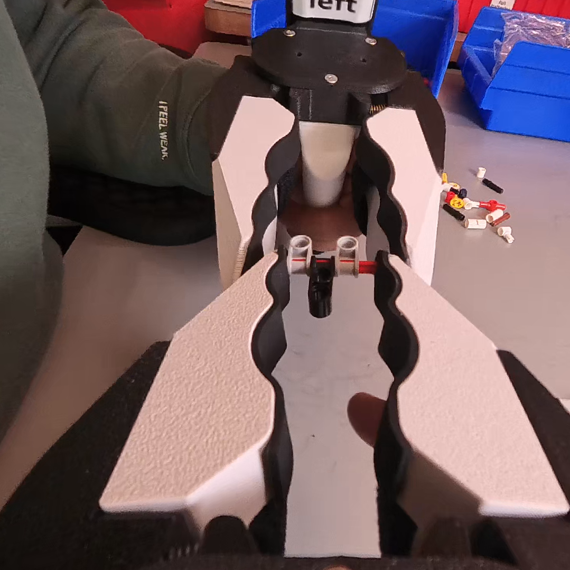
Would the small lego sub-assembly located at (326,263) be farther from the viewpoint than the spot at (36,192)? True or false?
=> false
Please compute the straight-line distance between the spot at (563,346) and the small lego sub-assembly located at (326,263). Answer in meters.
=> about 0.201m
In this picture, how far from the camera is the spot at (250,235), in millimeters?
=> about 146mm
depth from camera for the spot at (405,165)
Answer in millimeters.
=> about 165mm
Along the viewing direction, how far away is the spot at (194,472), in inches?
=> about 2.7in
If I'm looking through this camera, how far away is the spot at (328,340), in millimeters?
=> about 251mm
